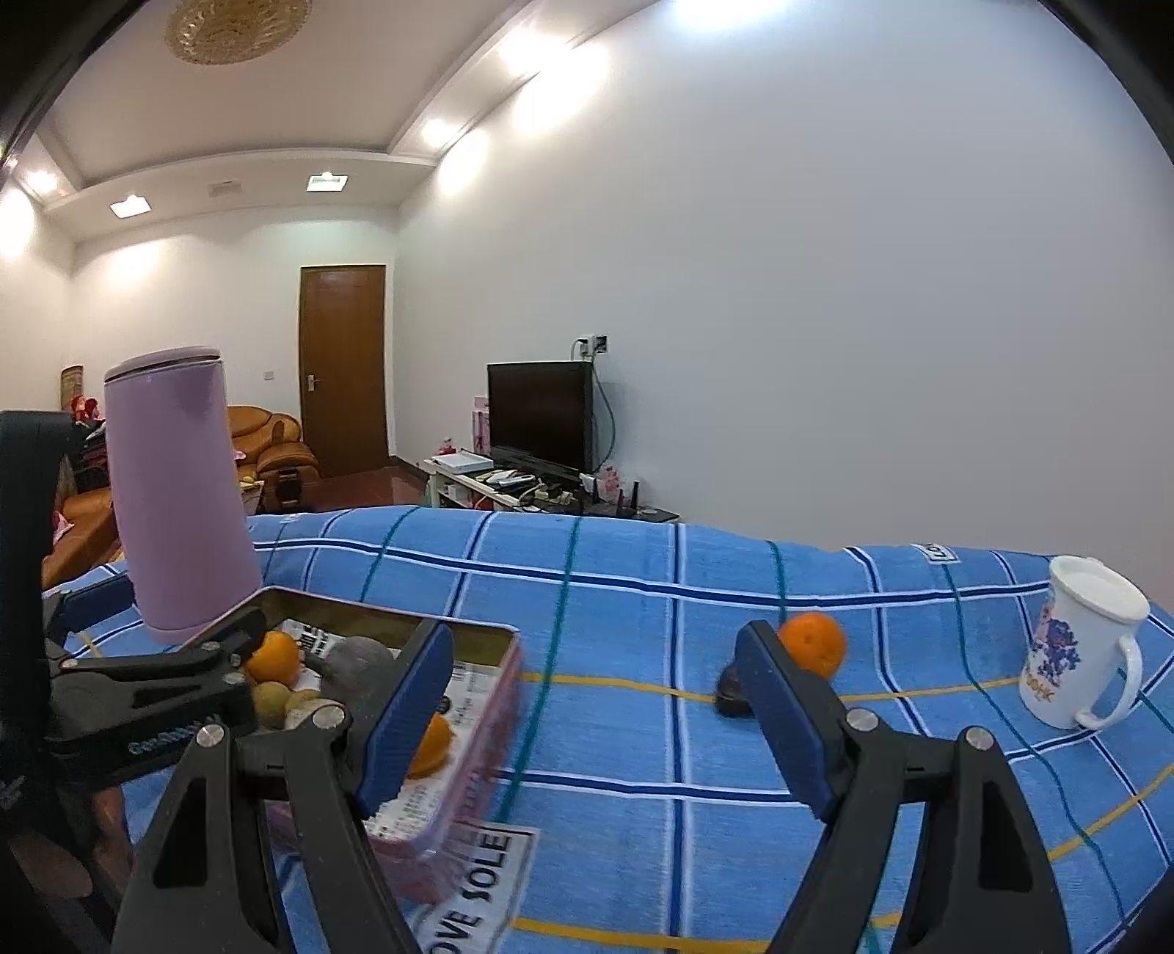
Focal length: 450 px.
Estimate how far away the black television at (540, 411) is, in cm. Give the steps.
True span ≈ 48.2 cm
Endpoints: (539, 361), (542, 471)
Apparent span = √((542 - 539)² + (471 - 361)²) = 110 px
Depth = focal length × true span / apparent span = 450 × 48.2 / 110 = 197.2 cm
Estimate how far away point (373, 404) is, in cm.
396.4
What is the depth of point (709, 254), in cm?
131.0
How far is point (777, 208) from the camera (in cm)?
108.4
